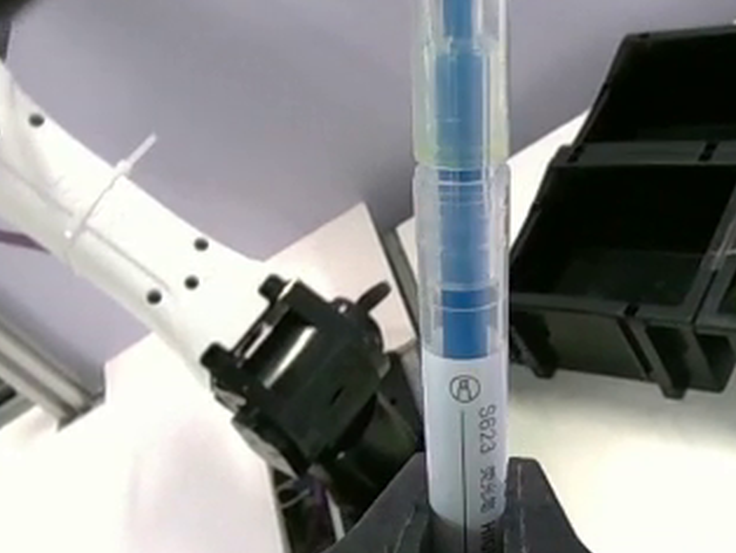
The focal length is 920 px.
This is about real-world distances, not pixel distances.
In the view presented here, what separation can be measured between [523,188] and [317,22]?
19.6 centimetres

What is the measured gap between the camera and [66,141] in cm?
48.5

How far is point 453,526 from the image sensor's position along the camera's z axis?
112 millimetres

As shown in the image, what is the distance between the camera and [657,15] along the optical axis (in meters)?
0.753

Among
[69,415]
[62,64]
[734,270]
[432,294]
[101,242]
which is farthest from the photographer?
[69,415]

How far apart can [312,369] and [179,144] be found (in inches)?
13.13

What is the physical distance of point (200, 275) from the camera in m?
0.477

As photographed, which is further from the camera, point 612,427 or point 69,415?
point 69,415

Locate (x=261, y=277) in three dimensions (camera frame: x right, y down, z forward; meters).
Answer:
(-0.053, 0.001, 0.483)

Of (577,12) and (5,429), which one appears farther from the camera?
(5,429)

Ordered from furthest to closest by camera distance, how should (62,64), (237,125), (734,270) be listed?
(237,125), (62,64), (734,270)

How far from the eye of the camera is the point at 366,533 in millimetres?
107

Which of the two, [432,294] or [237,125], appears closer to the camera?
[432,294]

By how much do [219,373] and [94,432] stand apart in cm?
36.3

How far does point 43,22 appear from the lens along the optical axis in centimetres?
68.0

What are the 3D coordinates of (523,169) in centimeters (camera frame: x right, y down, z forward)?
(12.3, -8.4, 72.6)

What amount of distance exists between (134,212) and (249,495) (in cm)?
23.5

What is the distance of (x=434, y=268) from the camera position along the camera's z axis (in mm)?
100

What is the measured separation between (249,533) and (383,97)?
35.4cm

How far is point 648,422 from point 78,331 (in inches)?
20.40

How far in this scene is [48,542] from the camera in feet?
2.345

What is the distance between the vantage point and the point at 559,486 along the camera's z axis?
49.7 centimetres

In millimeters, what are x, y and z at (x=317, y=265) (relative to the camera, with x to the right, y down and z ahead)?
(-39, -7, 769)
